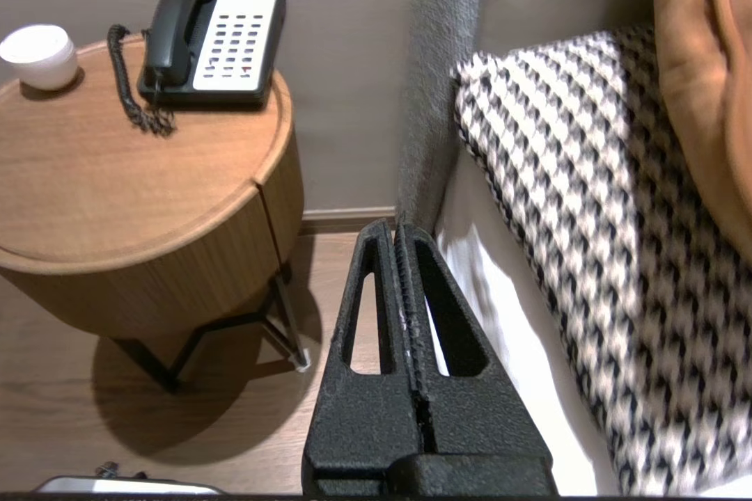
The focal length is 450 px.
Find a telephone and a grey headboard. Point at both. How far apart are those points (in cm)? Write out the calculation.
Telephone: pixel (213, 37), depth ≈ 54.7 cm
Grey headboard: pixel (457, 26), depth ≈ 40.9 cm
Difference across the image ≈ 27.1 cm
Depth difference = 54.7 - 40.9 = 13.8 cm
Straight-line distance = √(difference across the image² + depth difference²) = √(27.1² + 13.8²) = 30.4 cm
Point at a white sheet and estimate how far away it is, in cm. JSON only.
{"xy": [476, 244], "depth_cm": 45.1}
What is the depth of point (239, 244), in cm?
47.7
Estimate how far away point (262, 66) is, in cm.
52.1
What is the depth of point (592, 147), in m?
0.315
